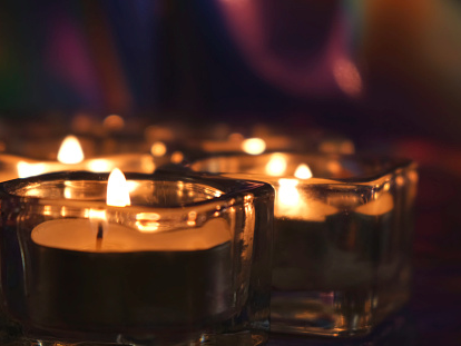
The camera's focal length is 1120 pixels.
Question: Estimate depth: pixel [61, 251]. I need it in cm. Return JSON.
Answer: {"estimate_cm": 21.0}

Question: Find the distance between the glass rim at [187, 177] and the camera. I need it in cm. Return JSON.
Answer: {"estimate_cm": 23.3}

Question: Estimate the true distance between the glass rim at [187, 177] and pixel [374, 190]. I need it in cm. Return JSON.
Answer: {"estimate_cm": 4.0}

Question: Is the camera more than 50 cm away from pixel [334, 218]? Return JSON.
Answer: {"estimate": false}

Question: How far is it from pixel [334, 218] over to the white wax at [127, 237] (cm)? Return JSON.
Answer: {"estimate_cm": 5.0}

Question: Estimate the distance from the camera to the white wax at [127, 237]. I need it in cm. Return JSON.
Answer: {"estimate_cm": 20.9}

